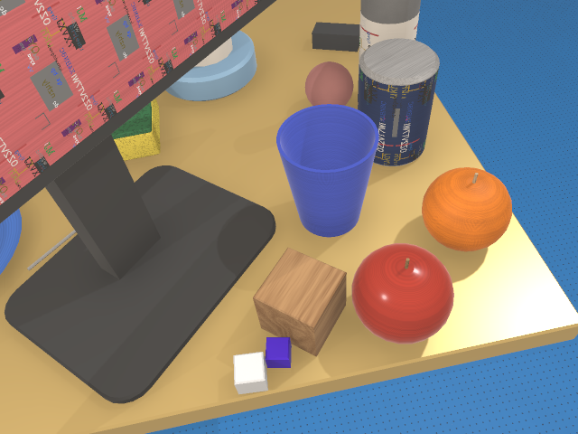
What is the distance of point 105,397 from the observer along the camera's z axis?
0.370m

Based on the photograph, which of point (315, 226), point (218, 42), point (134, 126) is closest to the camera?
point (218, 42)

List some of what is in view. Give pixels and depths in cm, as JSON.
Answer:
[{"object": "can", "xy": [398, 97], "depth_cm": 43.9}, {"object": "block", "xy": [302, 300], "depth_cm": 35.9}]

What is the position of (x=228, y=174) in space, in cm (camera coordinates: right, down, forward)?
(-6.6, -4.7, 52.6)

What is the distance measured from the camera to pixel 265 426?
1.178 m

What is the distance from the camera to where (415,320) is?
33.9 centimetres

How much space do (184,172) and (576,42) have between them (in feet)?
7.184

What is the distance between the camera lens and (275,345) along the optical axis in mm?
374

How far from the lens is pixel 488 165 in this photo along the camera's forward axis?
166.9 centimetres

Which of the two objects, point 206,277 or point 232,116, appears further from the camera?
point 232,116

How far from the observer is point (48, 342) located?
1.321 feet

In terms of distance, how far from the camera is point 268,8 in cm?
75.3

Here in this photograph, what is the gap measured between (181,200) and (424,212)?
0.242 m

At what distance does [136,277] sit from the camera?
17.21 inches

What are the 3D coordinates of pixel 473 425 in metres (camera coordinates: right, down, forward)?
(0.439, 0.494, 1.140)

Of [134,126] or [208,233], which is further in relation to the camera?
[134,126]

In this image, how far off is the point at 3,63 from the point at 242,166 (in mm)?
287

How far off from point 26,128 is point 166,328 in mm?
191
